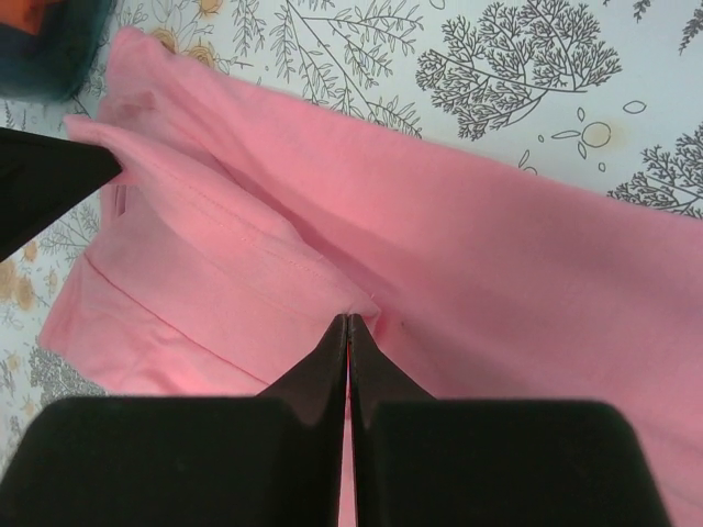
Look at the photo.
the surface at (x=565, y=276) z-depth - 15 cm.
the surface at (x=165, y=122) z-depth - 25 cm.
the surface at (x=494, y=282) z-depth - 17 cm.
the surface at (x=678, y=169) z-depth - 14 cm.
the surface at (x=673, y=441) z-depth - 14 cm.
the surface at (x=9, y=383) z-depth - 38 cm.
